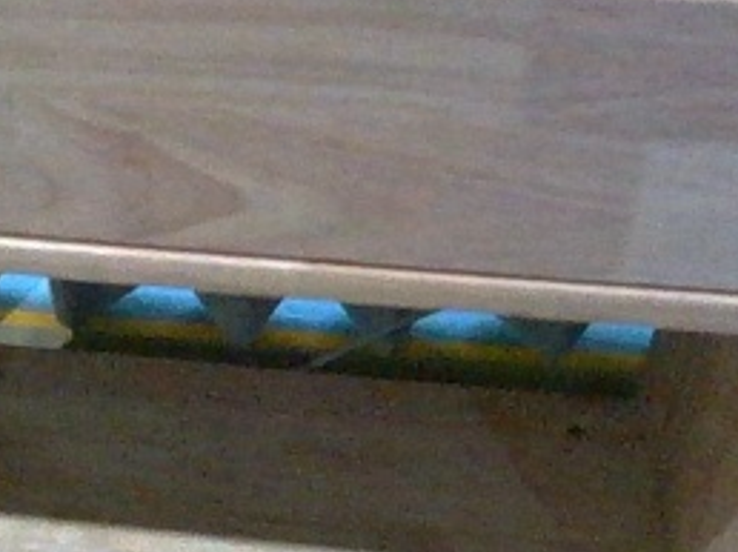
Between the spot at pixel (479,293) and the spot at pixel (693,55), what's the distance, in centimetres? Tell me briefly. About 13.4 cm apart.
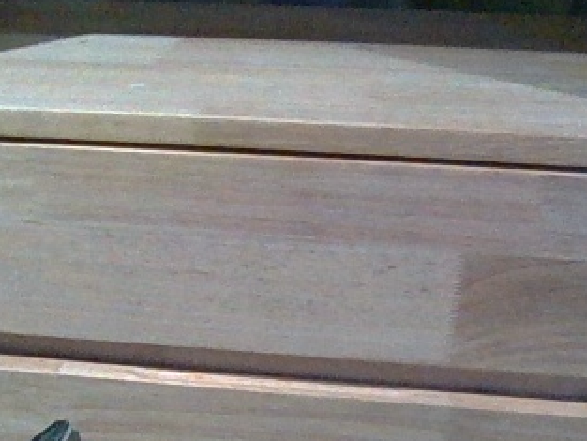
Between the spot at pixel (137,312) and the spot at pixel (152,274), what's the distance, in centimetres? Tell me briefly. About 3.1 cm apart.
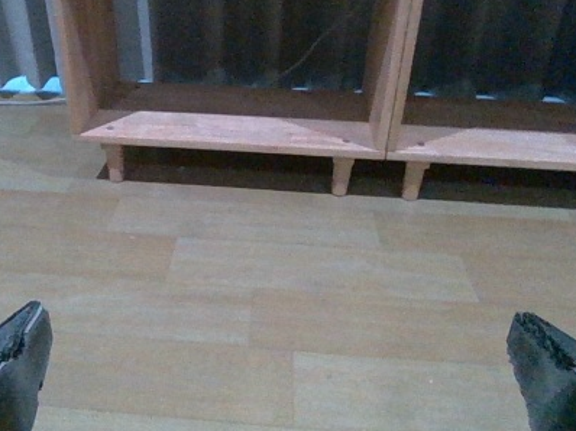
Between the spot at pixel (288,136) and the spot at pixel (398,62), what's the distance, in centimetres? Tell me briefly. About 25.6 cm apart.
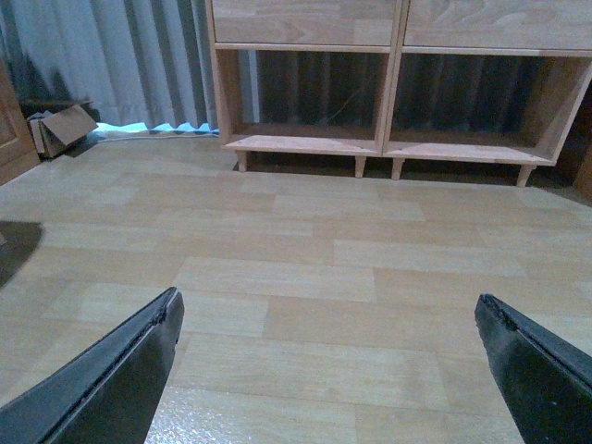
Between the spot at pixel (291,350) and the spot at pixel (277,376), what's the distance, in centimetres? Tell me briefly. About 6.4 cm apart.
